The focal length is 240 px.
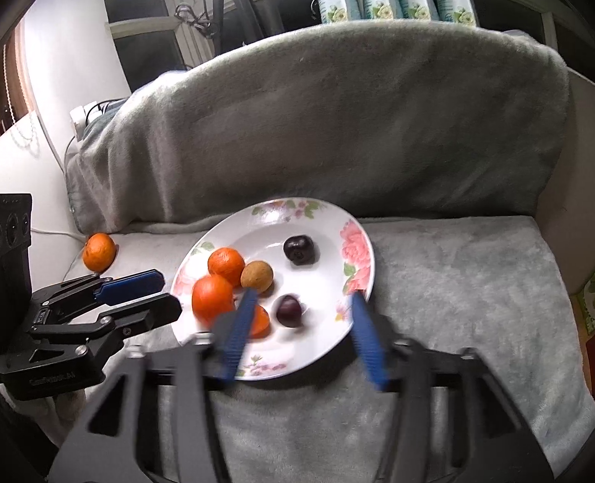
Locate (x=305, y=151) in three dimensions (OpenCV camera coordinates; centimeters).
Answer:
(0.7, -8.2, 20.6)

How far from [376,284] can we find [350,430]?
0.115 meters

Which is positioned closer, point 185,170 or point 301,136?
point 301,136

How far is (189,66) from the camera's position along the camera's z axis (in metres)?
0.724

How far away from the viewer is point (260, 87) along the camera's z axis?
16.8 centimetres

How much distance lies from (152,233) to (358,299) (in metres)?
0.366

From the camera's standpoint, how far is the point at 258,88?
0.169m

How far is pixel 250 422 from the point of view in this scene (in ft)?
0.406

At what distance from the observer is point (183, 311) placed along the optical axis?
178 mm

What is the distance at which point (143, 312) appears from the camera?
109mm

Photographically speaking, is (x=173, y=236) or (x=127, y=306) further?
(x=173, y=236)

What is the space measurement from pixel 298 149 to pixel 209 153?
93 millimetres

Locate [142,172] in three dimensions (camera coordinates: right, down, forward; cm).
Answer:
(-22.0, -9.5, 26.9)

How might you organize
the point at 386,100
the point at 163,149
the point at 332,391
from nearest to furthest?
1. the point at 332,391
2. the point at 386,100
3. the point at 163,149

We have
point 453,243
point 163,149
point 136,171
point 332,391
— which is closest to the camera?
point 332,391

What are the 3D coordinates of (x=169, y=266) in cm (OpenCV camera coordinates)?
(-16.2, 3.3, 26.5)

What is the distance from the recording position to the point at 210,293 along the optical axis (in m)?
0.165

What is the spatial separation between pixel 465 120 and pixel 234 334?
220 millimetres

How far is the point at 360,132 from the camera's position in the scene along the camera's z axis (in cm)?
17.9

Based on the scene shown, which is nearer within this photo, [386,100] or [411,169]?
[386,100]

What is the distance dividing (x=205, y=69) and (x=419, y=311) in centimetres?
27.6

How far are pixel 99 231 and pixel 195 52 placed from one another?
0.839 m

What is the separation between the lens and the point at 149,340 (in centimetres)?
19.2
